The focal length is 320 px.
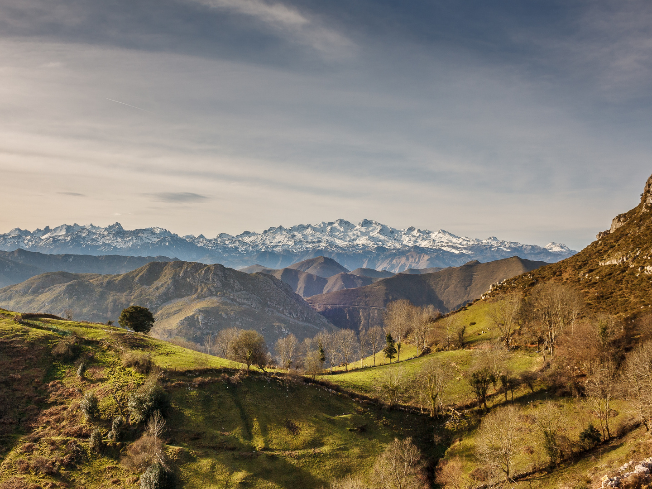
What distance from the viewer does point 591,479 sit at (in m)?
40.9

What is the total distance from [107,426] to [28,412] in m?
16.4

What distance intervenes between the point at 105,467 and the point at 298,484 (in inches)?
1291

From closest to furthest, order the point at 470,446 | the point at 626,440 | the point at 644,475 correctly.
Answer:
the point at 644,475
the point at 626,440
the point at 470,446

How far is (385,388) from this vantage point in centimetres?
7492

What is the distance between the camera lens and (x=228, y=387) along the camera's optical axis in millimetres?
72748

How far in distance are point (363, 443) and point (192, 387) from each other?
3834cm

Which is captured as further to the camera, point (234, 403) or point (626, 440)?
point (234, 403)

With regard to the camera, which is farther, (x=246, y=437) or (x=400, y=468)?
(x=246, y=437)

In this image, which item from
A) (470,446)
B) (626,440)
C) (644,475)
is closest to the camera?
(644,475)

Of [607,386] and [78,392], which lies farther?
[78,392]

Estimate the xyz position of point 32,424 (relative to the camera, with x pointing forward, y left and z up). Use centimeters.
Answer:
(5859, 5532, -3381)

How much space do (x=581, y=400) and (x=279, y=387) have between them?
195ft

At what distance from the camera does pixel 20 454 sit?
51.9 meters

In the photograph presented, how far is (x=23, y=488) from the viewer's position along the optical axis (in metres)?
46.5

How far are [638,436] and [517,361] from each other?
35760 millimetres

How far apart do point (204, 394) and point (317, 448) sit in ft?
88.4

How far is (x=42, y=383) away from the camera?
67617 mm

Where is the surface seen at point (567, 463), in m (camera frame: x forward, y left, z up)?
(46.77, -34.42, -31.43)

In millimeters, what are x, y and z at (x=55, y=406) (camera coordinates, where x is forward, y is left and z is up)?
(63292, 54956, -32963)

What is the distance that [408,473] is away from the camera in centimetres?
5338

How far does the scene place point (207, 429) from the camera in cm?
6147

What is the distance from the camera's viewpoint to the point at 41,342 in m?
77.4
